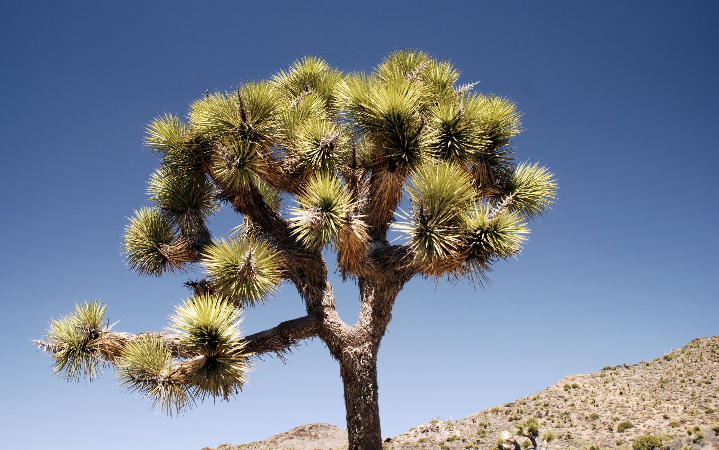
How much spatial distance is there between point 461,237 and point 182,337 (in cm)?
375

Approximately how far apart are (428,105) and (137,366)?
5.54 meters

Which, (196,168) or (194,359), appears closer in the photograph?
(194,359)

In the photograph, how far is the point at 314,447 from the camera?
1716 centimetres

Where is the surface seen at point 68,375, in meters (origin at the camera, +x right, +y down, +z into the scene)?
(-4.15, 2.14, 7.23)

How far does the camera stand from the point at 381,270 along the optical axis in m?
7.80

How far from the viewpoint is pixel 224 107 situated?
729cm

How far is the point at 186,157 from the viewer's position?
8102 millimetres

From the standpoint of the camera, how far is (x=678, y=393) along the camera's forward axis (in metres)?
18.1

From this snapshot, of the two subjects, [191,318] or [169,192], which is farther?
[169,192]

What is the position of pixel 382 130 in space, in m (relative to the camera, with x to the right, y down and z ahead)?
(0.33, -1.32, 7.08)

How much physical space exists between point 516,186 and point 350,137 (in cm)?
297

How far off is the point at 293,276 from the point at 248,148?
2.42m

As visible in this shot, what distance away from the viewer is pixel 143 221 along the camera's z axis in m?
8.44

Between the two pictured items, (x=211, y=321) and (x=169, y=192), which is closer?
(x=211, y=321)

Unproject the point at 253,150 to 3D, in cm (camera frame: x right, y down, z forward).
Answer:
(-148, -104, 711)

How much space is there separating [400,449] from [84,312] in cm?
990

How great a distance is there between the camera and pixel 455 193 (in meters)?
6.55

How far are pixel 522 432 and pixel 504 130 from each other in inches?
381

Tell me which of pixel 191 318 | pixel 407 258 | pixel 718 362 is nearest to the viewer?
pixel 191 318

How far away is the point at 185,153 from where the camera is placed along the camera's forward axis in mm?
8062

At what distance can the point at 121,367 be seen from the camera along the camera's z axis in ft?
21.3

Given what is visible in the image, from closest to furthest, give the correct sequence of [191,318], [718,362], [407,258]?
1. [191,318]
2. [407,258]
3. [718,362]
